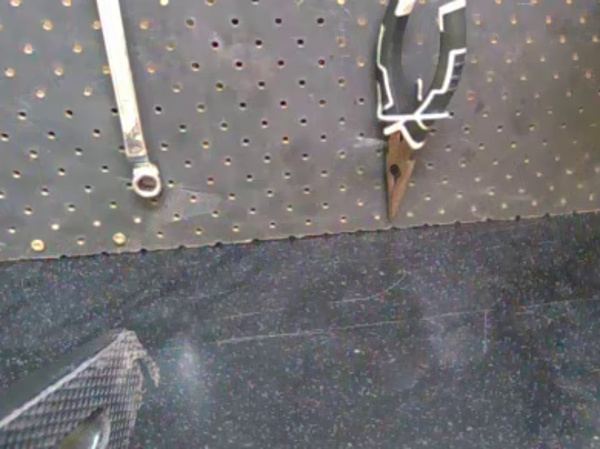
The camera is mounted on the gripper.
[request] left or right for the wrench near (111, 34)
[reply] Confirmed: left.
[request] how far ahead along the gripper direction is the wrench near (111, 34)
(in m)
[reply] Approx. 0.206m.
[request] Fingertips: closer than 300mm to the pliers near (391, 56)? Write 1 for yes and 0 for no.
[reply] 1
